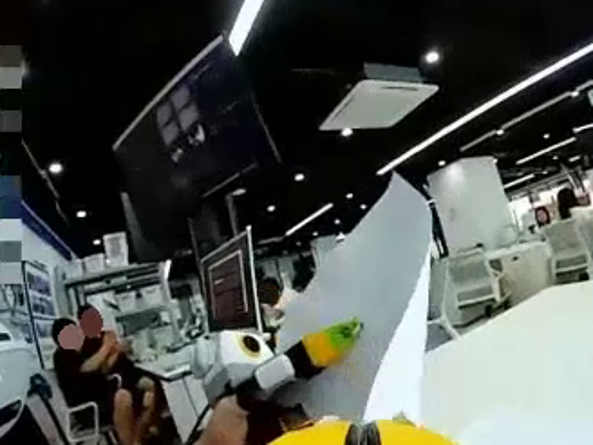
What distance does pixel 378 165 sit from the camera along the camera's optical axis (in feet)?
17.445

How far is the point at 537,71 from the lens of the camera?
3.473m

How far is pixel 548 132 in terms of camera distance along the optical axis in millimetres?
4722

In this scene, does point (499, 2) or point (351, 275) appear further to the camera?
point (499, 2)

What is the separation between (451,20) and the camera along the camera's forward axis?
115.24 inches

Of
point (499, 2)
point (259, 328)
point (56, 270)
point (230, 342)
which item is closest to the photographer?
point (230, 342)

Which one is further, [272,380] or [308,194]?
[308,194]

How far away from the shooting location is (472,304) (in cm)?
318.8

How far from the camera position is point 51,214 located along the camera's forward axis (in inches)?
156.04

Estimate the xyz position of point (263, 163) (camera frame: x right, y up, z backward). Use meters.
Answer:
(-0.077, 0.132, -0.849)

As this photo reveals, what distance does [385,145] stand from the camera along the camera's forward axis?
5214 mm

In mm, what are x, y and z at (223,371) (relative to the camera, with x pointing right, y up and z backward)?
(-77, -145, -354)

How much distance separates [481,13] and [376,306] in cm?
359.2

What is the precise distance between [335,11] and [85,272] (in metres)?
4.033

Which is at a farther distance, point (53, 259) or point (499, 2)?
point (53, 259)

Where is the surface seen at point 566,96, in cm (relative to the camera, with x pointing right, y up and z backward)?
(371.6, 190.2, -418.5)

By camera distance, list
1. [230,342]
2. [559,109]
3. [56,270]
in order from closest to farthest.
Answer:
[230,342] < [56,270] < [559,109]

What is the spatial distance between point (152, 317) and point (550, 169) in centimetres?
581.0

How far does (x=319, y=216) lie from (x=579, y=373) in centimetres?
495.0

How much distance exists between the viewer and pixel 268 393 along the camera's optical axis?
0.312 metres

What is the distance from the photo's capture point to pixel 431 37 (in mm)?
3136

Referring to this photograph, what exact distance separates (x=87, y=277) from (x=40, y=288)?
1103 mm

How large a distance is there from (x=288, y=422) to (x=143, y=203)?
3.142 feet
